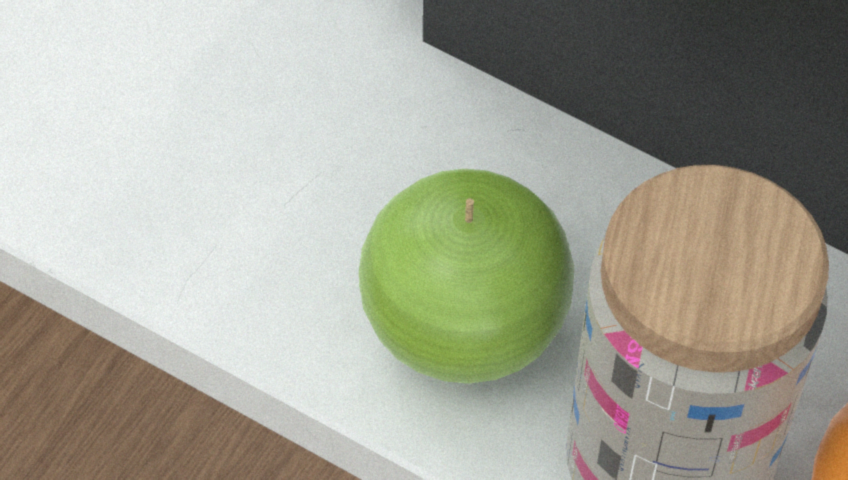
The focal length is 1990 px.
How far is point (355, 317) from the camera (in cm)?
69.9
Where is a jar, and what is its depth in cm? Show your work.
Location: (697, 330)
Opposite edges: (585, 314), (816, 346)
Span in the image = √((816 − 585)² + (346 − 314)²) = 233 px
Actual span ≈ 6.7 cm
Depth = focal length × actual span ÷ span in the image = 1990 × 6.7 ÷ 233 = 57.2 cm
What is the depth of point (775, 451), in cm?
61.4
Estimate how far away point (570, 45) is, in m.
0.718
